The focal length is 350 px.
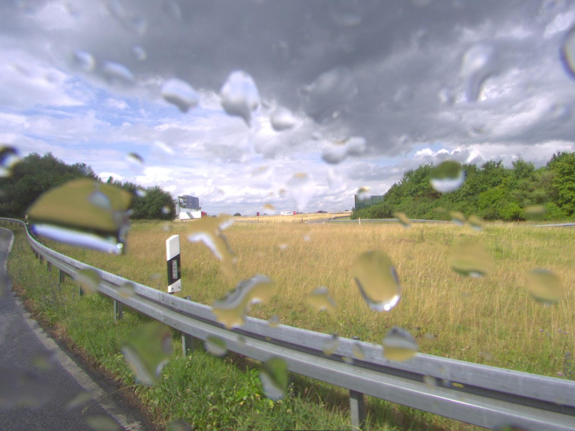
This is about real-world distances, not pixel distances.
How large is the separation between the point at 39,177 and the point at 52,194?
4.41 m

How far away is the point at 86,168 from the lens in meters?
67.6

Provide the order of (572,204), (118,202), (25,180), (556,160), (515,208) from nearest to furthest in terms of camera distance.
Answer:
(572,204), (515,208), (556,160), (25,180), (118,202)

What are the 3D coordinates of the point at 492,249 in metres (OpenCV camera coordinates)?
(11.31, 1.81, 18.91)

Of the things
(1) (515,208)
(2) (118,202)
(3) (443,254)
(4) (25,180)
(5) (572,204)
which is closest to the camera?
(3) (443,254)

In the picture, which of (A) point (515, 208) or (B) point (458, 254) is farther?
(A) point (515, 208)

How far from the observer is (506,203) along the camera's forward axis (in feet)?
158

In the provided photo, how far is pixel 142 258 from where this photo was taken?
1240 centimetres

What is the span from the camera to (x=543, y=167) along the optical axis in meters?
50.5

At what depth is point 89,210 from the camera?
6136cm

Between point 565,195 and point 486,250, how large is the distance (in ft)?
114

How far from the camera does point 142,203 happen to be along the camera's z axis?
7040cm

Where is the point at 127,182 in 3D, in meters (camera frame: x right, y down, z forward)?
(-32.40, -6.45, 73.33)

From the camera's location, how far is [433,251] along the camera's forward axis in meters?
18.0

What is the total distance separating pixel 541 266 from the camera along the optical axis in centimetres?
1457

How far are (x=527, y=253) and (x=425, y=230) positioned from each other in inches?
341

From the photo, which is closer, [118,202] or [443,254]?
[443,254]

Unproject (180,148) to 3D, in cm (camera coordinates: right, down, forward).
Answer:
(-105, -64, 358)

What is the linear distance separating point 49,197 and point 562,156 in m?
78.5

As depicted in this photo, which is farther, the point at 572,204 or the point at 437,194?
the point at 437,194

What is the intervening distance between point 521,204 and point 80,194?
216 ft

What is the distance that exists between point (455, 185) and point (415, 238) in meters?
41.3

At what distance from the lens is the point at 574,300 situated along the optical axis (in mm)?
7243
